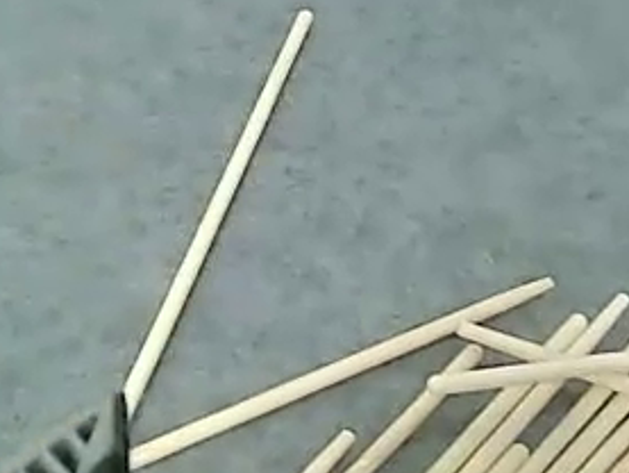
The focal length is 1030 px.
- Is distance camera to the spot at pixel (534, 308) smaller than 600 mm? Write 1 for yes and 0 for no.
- 1
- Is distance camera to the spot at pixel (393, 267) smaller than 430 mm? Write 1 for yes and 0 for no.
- 1
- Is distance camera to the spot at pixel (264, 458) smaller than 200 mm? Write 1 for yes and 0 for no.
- 0
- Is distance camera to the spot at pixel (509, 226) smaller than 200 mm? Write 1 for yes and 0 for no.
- 0
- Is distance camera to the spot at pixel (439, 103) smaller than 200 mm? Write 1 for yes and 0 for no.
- 0
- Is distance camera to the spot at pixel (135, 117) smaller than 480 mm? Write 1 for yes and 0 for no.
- 1
